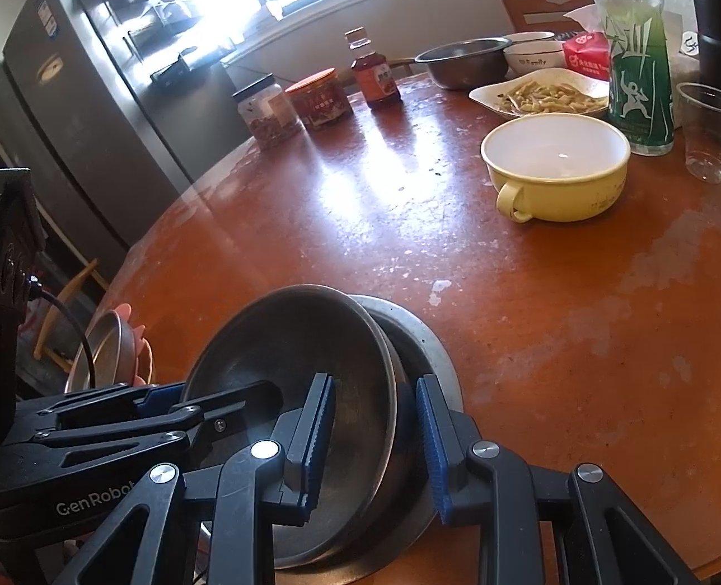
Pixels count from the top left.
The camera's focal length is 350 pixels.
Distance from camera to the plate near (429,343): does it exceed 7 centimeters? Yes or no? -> yes
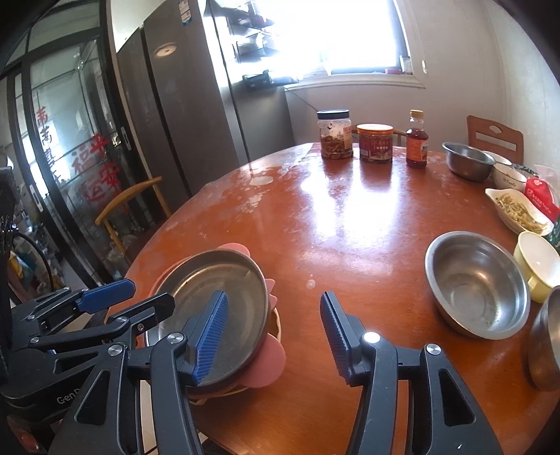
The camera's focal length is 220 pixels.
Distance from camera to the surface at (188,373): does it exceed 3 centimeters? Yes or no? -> yes
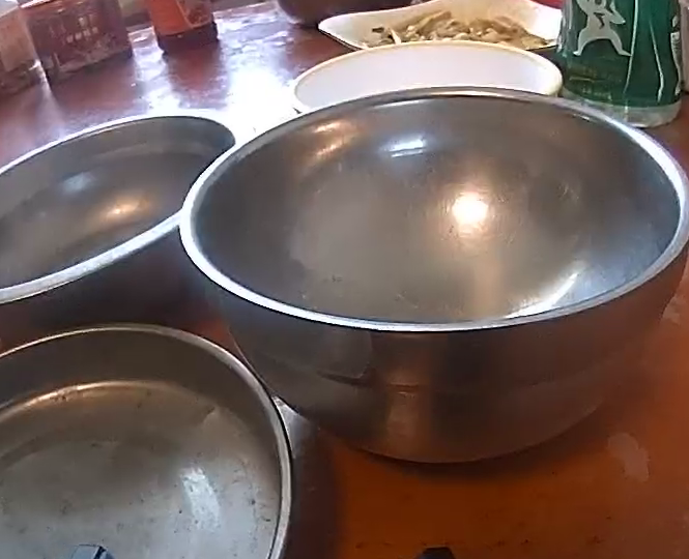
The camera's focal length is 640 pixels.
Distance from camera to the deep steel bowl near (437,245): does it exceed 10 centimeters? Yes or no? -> yes
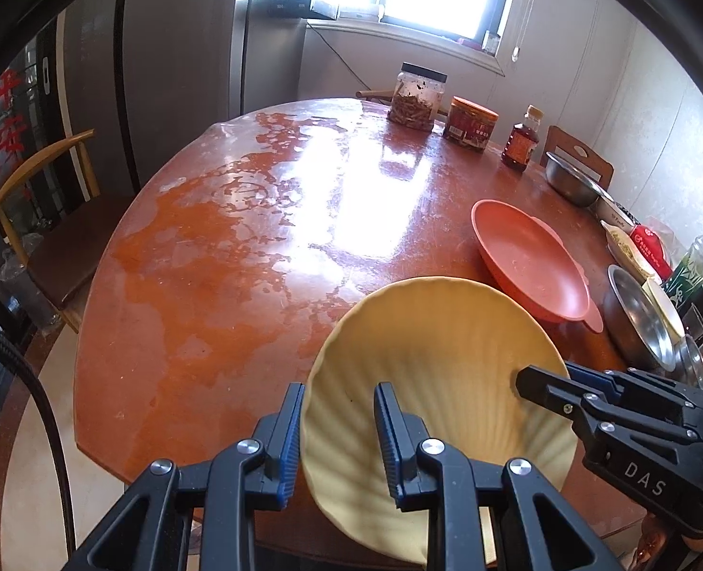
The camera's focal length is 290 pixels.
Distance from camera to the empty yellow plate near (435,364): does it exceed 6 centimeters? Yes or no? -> yes
